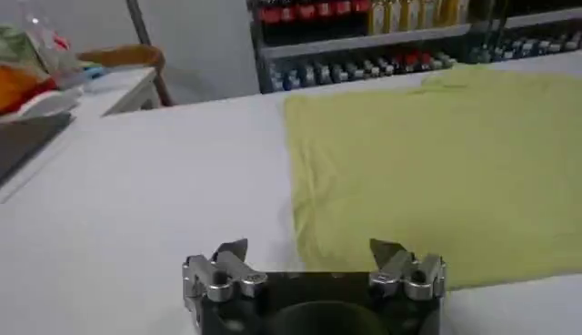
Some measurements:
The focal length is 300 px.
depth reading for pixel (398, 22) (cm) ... 125.4
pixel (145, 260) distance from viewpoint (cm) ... 27.3
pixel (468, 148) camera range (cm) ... 37.1
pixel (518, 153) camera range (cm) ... 35.2
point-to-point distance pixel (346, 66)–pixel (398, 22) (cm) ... 29.7
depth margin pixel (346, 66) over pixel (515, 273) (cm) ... 122.5
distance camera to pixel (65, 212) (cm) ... 34.7
